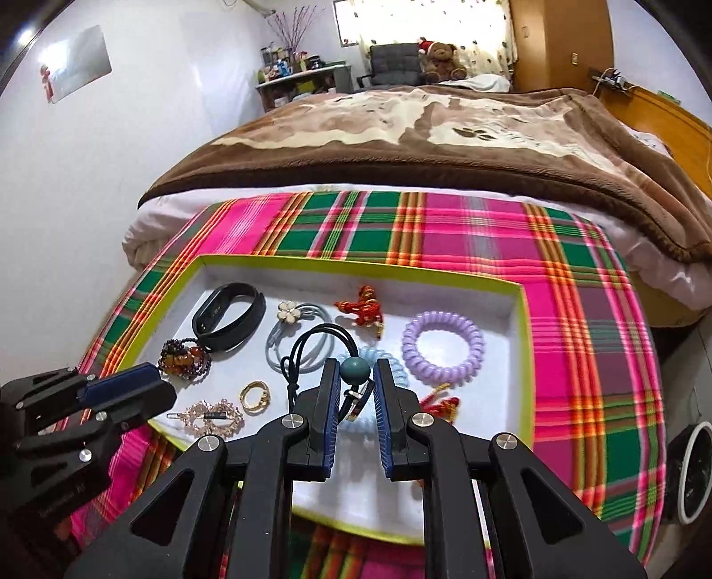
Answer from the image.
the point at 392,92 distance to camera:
121.0 centimeters.
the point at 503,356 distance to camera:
15.6 centimeters.
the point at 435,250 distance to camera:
23.1 centimeters.
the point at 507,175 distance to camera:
34.3 centimeters.
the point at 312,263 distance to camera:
20.0 centimeters.
